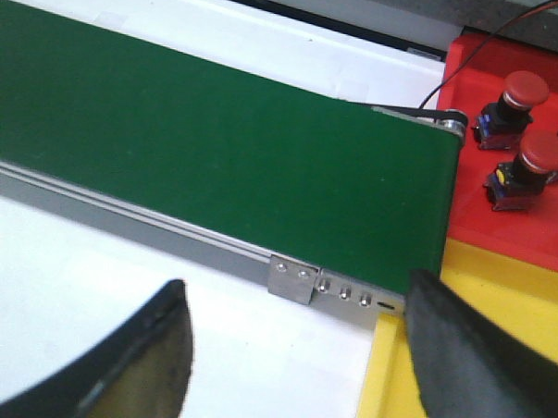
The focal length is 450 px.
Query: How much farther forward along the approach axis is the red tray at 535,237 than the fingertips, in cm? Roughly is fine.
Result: About 26 centimetres.
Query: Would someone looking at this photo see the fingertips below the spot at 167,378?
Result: No.
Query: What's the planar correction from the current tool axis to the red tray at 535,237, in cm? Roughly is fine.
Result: 20 centimetres to the right, then 11 centimetres down.
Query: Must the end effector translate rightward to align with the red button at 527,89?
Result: Yes.
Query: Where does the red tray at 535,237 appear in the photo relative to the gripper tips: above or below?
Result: Above.
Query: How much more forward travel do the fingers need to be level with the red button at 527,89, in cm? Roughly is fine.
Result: About 29 centimetres.
